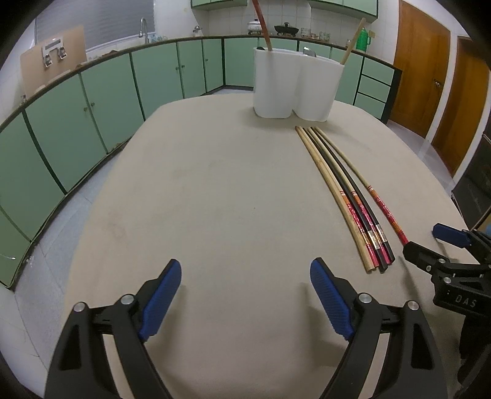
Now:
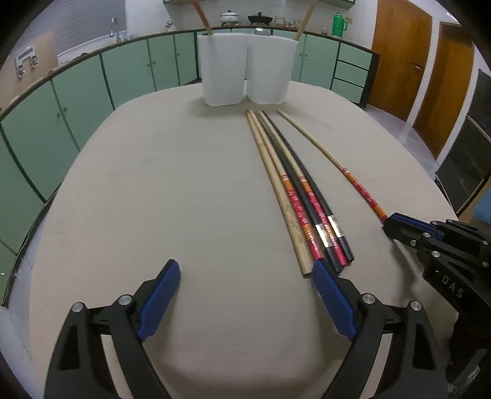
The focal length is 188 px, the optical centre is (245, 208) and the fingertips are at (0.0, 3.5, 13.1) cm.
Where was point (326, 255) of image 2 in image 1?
[377, 255]
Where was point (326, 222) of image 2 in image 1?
[375, 229]
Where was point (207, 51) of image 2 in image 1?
[265, 67]
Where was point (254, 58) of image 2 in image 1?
[305, 77]
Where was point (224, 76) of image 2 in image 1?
[277, 91]
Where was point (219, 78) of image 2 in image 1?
[273, 93]
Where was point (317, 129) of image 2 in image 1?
[357, 149]
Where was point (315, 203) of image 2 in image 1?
[365, 213]
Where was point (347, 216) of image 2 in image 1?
[384, 228]
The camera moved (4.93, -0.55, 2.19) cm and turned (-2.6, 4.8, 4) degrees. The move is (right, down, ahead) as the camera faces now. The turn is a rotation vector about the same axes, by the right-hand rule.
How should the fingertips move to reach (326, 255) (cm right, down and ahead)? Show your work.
In image 1: (377, 255)
Lens distortion: too large to triangulate
Depth by eye ≈ 12.3 cm
Right of the camera ≈ 5.8 cm
Down from the camera ≈ 3.3 cm
From the fingertips = (right, down, depth) - fingertips = (5.8, 3.3, 12.3) - (0.0, 3.5, 13.1) = (5.8, -0.2, -0.8) cm
Would closing now pinch that exact spot? no
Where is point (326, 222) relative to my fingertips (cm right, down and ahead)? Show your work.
In image 1: (375, 229)
Lens distortion: too large to triangulate
Depth by eye ≈ 13.9 cm
Right of the camera ≈ 6.5 cm
Down from the camera ≈ 1.1 cm
From the fingertips = (right, down, depth) - fingertips = (6.5, 1.1, 13.9) - (0.0, 3.5, 13.1) = (6.5, -2.4, 0.8) cm
Would closing now pinch that exact spot? no
